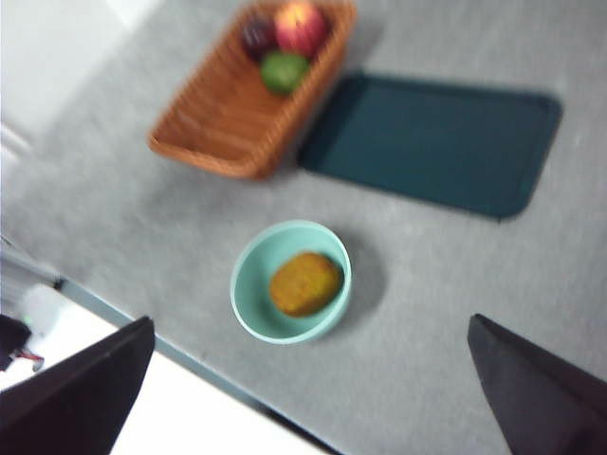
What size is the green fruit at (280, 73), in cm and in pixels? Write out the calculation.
Physical size ≈ 5.2 cm
Edge pixels: (272, 91), (291, 53)
Size in the image = √((291 - 272)² + (91 - 53)²) = 42 px
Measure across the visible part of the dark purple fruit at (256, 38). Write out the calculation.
Physical size ≈ 4.8 cm
Edge pixels: (241, 40), (275, 36)
Size in the image = √((275 - 241)² + (40 - 36)²) = 34 px
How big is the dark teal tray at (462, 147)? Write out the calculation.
Physical size ≈ 26.0 cm
Edge pixels: (326, 108), (542, 161)
Size in the image = √((542 - 326)² + (161 - 108)²) = 222 px
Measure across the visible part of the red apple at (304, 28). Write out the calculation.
Physical size ≈ 7.0 cm
Edge pixels: (275, 20), (326, 35)
Size in the image = √((326 - 275)² + (35 - 20)²) = 53 px
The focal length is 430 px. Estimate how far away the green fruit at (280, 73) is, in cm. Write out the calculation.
Depth = focal length × physical size / size in the image = 430 × 5.2 / 42 = 53.2 cm
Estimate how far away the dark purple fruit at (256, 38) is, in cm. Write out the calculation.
Depth = focal length × physical size / size in the image = 430 × 4.8 / 34 = 60.7 cm
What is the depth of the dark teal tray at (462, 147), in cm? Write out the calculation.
Depth = focal length × physical size / size in the image = 430 × 26.0 / 222 = 50.4 cm
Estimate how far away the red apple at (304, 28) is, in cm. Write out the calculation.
Depth = focal length × physical size / size in the image = 430 × 7.0 / 53 = 56.8 cm
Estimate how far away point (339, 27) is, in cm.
53.7
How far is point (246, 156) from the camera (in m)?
0.55
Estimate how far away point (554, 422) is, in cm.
8.6
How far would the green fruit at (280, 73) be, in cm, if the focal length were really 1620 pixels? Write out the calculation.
Depth = focal length × physical size / size in the image = 1620 × 5.2 / 42 = 200.6 cm
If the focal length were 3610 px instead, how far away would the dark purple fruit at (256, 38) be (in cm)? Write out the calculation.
Depth = focal length × physical size / size in the image = 3610 × 4.8 / 34 = 509.6 cm
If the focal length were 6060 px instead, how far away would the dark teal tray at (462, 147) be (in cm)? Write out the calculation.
Depth = focal length × physical size / size in the image = 6060 × 26.0 / 222 = 709.7 cm
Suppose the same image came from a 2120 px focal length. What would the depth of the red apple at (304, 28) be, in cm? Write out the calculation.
Depth = focal length × physical size / size in the image = 2120 × 7.0 / 53 = 280.0 cm
